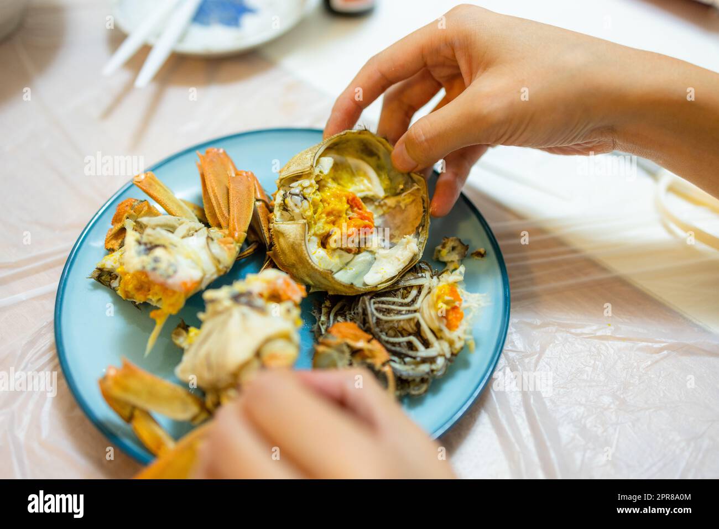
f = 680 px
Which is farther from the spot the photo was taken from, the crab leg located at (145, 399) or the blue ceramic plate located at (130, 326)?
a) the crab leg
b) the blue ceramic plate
b
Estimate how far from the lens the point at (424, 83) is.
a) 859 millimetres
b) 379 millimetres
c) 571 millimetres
b
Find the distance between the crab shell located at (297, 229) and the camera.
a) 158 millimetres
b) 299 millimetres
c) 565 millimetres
b
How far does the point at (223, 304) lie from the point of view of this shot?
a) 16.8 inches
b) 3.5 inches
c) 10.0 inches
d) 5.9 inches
c
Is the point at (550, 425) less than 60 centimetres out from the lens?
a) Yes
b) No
a
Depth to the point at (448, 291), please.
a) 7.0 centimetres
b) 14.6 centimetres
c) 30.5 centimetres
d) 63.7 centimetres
c
